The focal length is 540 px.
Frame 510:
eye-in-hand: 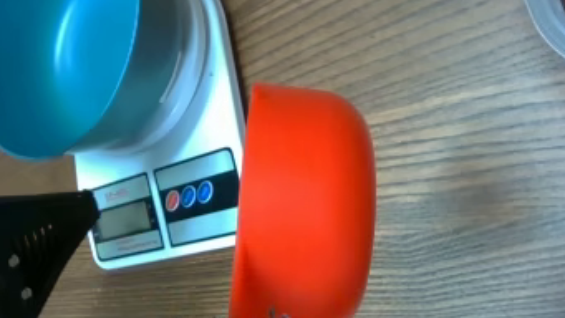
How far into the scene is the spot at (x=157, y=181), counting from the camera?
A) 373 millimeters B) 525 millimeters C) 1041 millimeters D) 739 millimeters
A

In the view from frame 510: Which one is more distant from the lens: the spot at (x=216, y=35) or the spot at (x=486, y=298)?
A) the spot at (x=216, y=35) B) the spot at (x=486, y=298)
A

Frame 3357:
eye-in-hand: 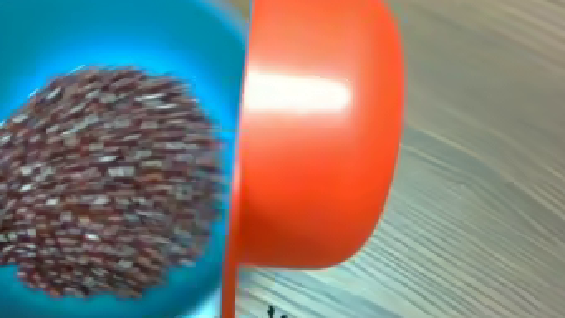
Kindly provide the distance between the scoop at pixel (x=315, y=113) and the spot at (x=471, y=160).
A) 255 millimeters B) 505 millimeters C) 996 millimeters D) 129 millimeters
A

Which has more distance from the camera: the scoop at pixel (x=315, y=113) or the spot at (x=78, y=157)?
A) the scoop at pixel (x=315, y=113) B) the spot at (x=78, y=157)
B

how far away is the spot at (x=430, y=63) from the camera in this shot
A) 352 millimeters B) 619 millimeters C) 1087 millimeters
A

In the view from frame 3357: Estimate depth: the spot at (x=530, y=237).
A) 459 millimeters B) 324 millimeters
B

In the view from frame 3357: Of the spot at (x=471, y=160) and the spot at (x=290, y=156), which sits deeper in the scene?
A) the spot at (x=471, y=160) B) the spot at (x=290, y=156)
A

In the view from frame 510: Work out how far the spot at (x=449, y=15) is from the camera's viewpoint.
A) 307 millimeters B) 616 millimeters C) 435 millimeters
A

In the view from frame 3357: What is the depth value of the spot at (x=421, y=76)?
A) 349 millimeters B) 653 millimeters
A

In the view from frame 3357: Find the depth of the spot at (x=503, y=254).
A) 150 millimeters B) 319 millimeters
B

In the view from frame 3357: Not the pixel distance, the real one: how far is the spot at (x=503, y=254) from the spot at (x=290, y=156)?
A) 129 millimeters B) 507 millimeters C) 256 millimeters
C

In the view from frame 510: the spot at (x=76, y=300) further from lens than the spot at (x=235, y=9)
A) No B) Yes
B

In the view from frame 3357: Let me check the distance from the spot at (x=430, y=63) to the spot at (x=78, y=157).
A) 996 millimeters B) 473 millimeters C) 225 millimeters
C

